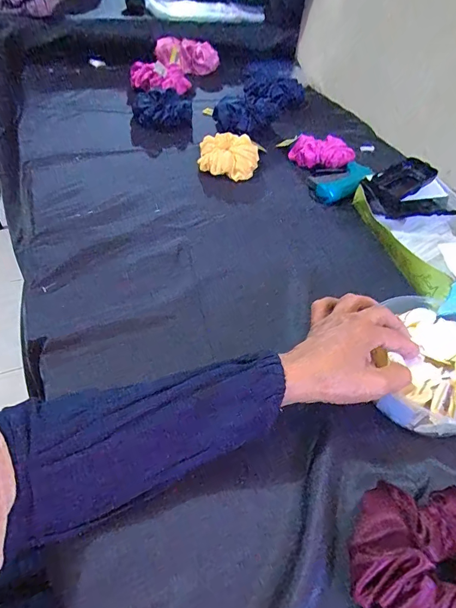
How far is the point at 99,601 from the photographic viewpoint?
0.268 meters

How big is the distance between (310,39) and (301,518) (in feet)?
3.897

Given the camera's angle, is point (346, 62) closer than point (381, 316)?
No

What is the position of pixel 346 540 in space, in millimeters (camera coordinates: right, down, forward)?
(90, 181, 300)

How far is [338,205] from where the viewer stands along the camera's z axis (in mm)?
634

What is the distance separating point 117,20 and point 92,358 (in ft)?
3.365

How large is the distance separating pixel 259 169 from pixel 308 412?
47.2 cm

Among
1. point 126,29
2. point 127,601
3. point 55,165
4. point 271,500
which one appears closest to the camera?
point 127,601

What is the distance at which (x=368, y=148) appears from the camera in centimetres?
67.3

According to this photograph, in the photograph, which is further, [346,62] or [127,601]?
[346,62]

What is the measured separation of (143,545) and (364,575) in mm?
159

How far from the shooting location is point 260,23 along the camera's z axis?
113.0 cm

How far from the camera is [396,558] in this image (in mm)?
269

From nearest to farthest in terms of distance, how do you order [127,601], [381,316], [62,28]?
[127,601], [381,316], [62,28]

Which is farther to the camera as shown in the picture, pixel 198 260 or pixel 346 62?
pixel 346 62

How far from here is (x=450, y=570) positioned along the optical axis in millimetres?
287

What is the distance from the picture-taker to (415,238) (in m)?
0.554

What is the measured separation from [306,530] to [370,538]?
4.7 cm

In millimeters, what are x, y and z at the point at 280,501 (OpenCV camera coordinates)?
(43, 160, 316)

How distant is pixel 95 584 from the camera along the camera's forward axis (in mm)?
275

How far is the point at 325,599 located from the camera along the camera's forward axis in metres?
0.274

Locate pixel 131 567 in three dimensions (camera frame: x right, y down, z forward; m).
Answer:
(-0.070, 0.191, 0.283)

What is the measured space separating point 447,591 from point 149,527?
20.9cm
